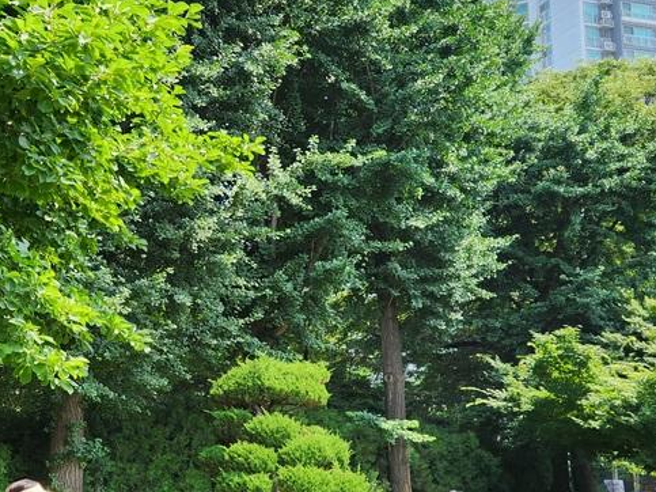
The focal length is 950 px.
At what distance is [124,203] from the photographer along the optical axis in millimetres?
8800

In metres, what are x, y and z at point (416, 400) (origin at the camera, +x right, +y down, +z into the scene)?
(2.65, 4.72, 29.26)

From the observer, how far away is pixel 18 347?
24.9ft

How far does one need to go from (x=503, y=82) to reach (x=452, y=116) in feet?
15.5

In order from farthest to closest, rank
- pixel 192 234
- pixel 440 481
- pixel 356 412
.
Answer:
pixel 440 481 > pixel 356 412 > pixel 192 234

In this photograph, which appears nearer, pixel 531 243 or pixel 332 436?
pixel 332 436

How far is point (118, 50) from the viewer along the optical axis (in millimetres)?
7396

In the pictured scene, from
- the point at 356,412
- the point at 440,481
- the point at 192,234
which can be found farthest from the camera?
the point at 440,481

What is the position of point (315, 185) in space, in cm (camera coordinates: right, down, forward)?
(-27, -119, 1896)

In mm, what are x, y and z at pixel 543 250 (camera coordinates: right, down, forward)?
(6173, 161, 28188)

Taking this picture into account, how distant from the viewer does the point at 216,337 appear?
54.6ft

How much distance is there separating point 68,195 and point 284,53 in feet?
32.7

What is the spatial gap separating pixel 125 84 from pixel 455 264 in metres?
15.0

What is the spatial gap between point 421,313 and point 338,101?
5383 millimetres

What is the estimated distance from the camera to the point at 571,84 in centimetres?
3534

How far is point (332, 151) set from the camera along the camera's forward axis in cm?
1946

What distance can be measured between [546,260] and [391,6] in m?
10.4

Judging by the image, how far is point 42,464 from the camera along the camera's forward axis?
16.7 metres

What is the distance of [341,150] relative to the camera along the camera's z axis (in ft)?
63.7

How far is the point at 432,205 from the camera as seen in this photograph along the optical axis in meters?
21.4

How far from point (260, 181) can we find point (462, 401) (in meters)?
14.2

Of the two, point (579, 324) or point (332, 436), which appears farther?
point (579, 324)
